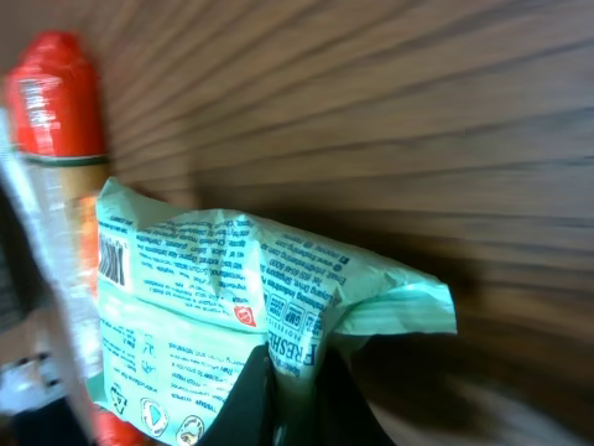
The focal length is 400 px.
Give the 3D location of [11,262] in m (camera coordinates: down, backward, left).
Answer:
(0.058, -0.599, 0.425)

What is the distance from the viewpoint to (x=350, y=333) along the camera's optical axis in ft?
0.29

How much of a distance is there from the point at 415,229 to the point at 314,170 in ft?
0.11

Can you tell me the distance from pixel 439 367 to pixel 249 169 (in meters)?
0.08

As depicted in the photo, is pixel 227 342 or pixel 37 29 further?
pixel 37 29

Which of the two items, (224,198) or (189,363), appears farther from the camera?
(224,198)

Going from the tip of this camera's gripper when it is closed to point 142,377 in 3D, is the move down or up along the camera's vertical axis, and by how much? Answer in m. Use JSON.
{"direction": "down", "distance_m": 0.020}

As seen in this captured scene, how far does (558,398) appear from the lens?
0.07 meters

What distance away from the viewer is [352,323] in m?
0.09

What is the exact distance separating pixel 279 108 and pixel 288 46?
17mm

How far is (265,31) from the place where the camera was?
111mm

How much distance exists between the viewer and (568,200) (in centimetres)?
6.6

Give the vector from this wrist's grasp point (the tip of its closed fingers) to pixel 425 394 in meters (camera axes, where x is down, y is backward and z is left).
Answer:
(0.008, -0.004, -0.031)

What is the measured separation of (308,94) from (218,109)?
1.77 inches

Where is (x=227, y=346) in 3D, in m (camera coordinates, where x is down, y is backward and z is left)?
(0.035, -0.114, 0.020)

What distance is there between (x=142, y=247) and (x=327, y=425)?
0.290ft

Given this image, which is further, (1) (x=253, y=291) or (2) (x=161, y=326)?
(2) (x=161, y=326)

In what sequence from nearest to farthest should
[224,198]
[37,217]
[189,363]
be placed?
[189,363]
[224,198]
[37,217]

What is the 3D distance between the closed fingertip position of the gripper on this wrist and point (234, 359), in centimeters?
2.6

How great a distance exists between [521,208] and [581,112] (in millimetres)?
18

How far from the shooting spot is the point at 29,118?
21.8 cm

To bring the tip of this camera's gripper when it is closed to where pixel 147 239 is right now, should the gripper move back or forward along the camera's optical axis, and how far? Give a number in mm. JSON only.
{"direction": "forward", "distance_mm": 32}

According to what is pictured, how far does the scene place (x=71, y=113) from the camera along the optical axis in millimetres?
219

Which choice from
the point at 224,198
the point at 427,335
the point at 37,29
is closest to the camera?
the point at 427,335

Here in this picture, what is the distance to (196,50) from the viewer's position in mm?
138

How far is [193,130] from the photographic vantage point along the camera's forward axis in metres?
0.15

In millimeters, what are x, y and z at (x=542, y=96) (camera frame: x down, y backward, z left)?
(-21, -65, -41)
